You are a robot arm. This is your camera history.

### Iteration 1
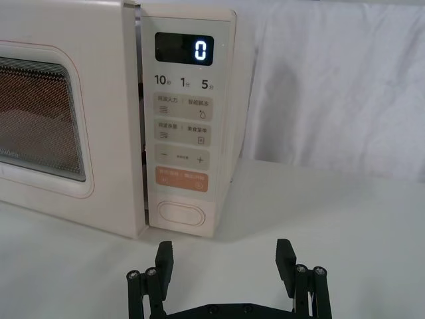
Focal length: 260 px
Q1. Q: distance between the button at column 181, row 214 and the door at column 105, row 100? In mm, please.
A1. 148 mm.


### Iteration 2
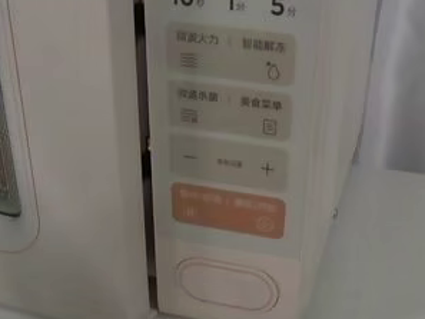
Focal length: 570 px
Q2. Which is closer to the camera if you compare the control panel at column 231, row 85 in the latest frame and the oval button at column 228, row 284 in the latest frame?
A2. The control panel.


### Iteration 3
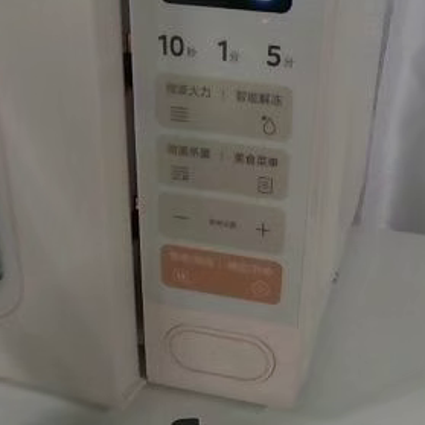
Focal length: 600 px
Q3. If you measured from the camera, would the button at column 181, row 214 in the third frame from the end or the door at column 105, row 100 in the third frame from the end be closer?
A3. The door.

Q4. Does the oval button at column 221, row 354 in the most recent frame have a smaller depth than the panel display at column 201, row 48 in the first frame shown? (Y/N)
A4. N.

